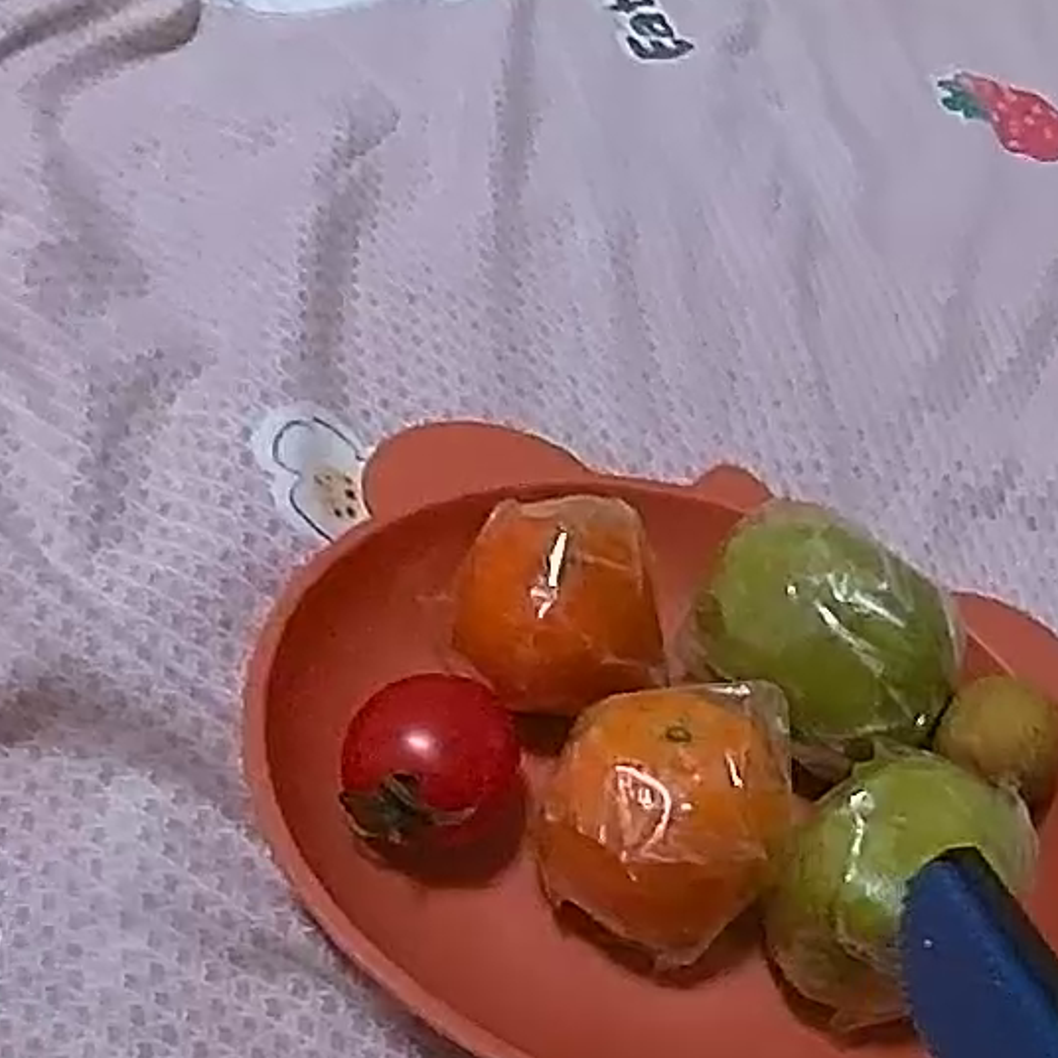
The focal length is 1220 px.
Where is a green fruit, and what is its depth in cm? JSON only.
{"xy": [906, 806], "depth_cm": 17.7}
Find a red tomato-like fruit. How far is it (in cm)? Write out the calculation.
Position in the image: (435, 745)
Edge pixels: (342, 768), (519, 757)
Size in pixels = sqrt((519 - 342)^2 + (768 - 757)^2) = 177 px
Real size ≈ 2.9 cm
Distance from the camera = focal length * real size / size in pixels = 1220 * 2.9 / 177 = 20.0 cm
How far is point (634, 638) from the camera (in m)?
0.21
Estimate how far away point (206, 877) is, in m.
0.19
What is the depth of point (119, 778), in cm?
20.0
